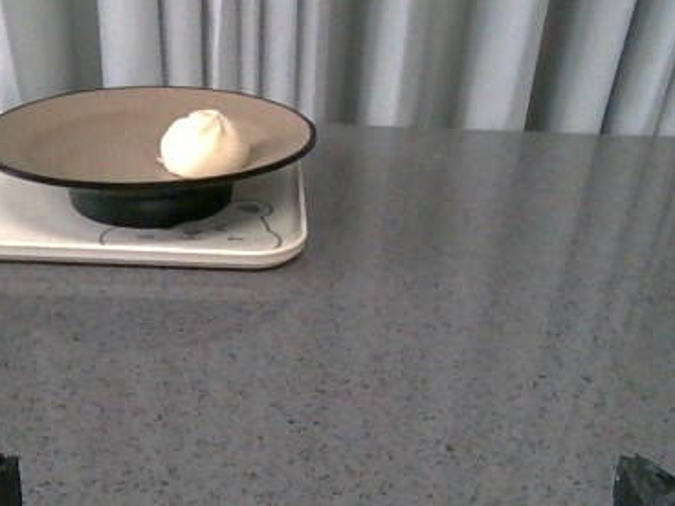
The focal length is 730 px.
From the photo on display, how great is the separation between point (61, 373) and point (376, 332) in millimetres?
157

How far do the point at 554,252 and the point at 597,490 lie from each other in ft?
0.734

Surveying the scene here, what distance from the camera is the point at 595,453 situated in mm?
306

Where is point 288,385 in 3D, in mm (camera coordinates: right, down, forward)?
(-22, 60, 327)

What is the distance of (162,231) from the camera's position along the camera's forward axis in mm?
461

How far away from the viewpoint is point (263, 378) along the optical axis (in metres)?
0.331

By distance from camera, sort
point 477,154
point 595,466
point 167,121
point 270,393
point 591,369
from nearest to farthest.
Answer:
point 595,466
point 270,393
point 591,369
point 167,121
point 477,154

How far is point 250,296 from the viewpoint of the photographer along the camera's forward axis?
1.314 ft

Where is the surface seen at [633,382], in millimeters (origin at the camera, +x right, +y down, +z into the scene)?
(137, 61, 357)

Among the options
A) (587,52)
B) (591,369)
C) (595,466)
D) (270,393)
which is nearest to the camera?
(595,466)

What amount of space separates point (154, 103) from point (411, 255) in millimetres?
252

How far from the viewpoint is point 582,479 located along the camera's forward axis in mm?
290

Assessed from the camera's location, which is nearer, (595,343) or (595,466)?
(595,466)

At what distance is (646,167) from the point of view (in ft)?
2.155

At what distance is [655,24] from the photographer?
0.704 metres

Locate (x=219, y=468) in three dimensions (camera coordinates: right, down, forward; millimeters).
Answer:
(-46, 83, 273)

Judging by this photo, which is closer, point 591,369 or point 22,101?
point 591,369

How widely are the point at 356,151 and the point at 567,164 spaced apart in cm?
17.7

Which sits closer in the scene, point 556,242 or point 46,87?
point 556,242

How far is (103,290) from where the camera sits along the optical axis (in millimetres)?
391

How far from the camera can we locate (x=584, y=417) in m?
0.328

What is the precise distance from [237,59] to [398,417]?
18.35 inches

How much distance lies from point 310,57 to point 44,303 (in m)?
0.402
